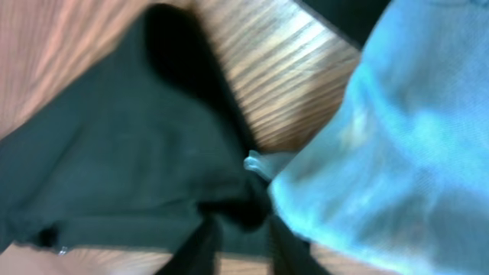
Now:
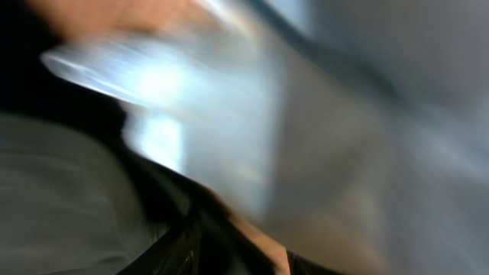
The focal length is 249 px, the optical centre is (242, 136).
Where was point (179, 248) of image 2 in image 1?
on the gripper
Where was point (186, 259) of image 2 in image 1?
on the gripper
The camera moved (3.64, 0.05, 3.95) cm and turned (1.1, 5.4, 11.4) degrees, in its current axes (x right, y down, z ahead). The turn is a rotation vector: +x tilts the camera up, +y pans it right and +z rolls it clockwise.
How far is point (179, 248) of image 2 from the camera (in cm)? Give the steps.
In image 1: it moves with the camera, so can't triangulate
Depth by eye ~ 6.9 cm
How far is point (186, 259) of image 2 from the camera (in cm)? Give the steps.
In image 1: it moves with the camera, so can't triangulate
Depth by eye ~ 7.5 cm
